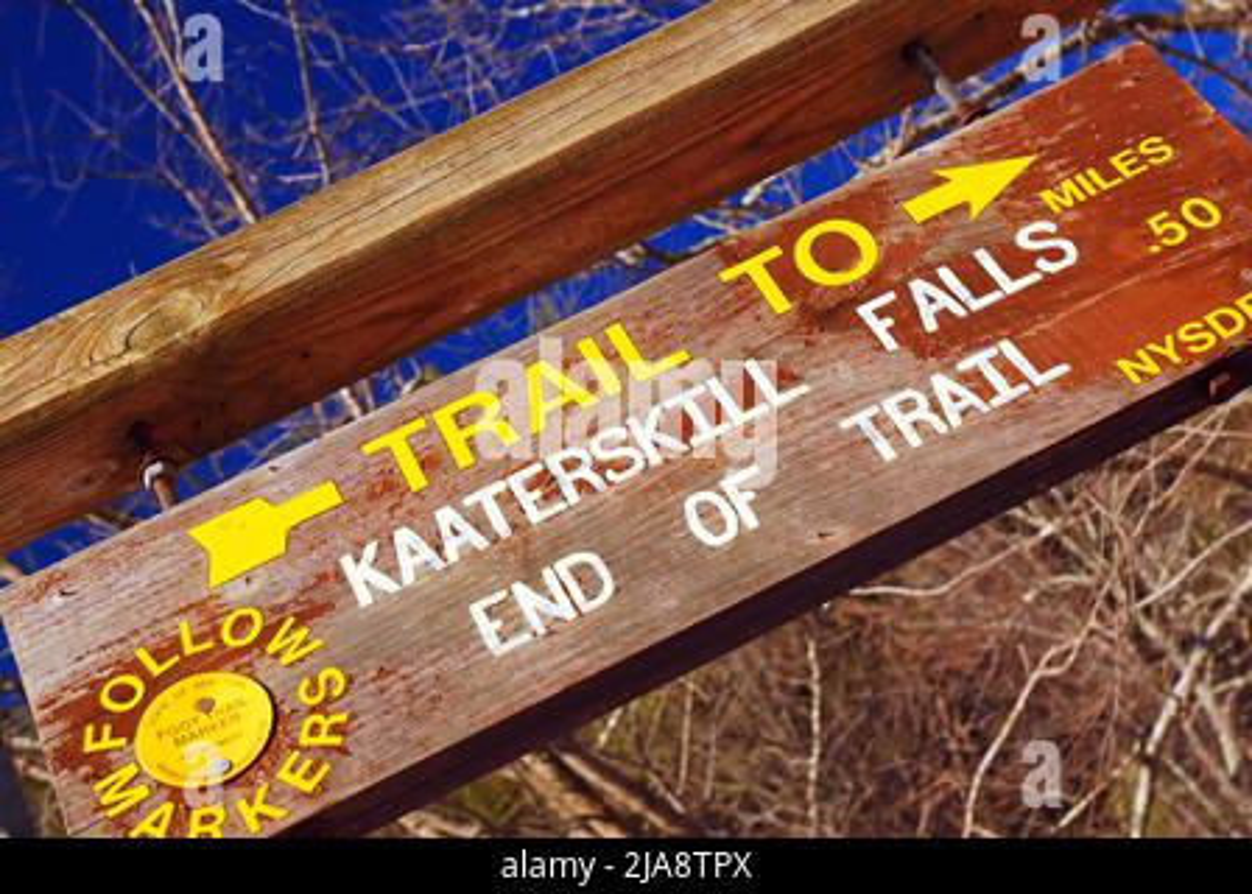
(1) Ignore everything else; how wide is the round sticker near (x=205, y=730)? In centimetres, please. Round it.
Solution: roughly 7 cm
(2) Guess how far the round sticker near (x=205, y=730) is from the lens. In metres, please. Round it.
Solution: roughly 0.96 m
